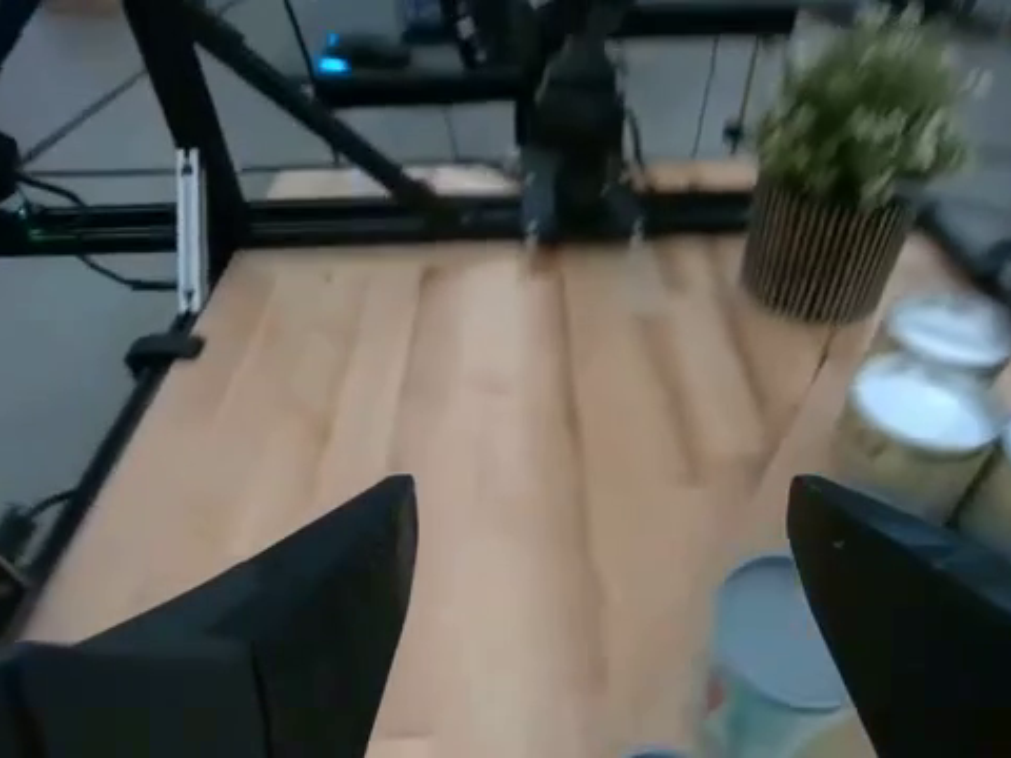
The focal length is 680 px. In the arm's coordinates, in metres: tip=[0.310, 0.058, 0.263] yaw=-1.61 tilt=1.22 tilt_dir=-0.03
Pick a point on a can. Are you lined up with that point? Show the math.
Can: at (921, 417)
Going straight down, the gripper lands: below the picture
Error right in the picture ≈ 0.158 m
Error up in the picture ≈ 0.155 m
Picture right, in the arm's axes = (cos(yaw), sin(yaw)) = (cos(-1.61), sin(-1.61)) = (-0.039, -0.999)
Picture up, in the arm's axes = (-sin(yaw), cos(yaw)) = (0.999, -0.039)
Move = error right * picture right + error up * picture up = 0.158 * (-0.039, -0.999) + 0.155 * (0.999, -0.039) = (0.149, -0.164) m
New position = tip + move = (0.310, 0.058) + (0.149, -0.164) = (0.459, -0.106) m
Length of the move = sqrt(0.149^2 + (-0.164)^2) = 0.222 m
Lined up (within 0.02 m)? 0.222 >= 0.02, so no
